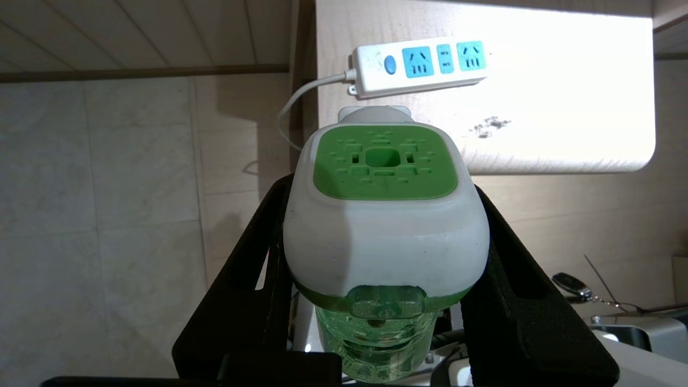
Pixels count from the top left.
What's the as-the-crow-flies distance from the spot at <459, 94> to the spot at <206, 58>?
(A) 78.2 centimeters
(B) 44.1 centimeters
A
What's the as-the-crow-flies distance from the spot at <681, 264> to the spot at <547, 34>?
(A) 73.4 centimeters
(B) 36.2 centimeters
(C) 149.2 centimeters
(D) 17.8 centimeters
C
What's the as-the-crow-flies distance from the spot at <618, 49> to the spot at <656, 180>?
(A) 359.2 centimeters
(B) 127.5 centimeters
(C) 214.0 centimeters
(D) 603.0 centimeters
B
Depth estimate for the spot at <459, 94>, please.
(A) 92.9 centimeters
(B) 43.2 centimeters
B
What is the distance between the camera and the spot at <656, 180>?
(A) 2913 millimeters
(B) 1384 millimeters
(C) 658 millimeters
B
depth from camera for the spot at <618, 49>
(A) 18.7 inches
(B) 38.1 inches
A
